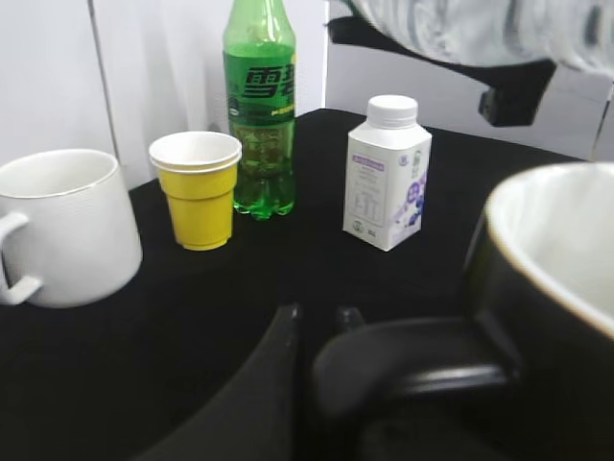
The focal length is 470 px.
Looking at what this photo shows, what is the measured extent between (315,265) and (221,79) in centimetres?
30.5

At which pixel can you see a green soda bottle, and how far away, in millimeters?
(260, 107), 400 millimeters

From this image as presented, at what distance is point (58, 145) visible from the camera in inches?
16.55

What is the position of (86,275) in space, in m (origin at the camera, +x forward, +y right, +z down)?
(0.328, -0.152, 0.042)

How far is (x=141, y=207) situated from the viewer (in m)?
0.466

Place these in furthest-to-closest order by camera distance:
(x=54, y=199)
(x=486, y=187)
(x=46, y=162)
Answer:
(x=486, y=187) → (x=46, y=162) → (x=54, y=199)

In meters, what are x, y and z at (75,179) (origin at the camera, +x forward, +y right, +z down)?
(0.364, -0.177, -0.027)

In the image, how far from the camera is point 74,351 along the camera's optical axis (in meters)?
0.296

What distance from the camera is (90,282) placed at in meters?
0.331

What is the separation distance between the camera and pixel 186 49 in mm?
520

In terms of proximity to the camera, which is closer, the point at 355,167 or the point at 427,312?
the point at 427,312

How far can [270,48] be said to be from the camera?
0.381 m

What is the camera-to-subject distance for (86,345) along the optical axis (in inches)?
11.85

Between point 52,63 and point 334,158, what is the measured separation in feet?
1.042

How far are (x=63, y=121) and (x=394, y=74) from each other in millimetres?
487

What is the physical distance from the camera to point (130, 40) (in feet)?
1.497

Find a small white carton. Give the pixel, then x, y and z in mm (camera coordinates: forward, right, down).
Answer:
[386,173], at (380, 64, -33)

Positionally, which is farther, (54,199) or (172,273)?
(172,273)

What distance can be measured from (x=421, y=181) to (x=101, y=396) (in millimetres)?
287
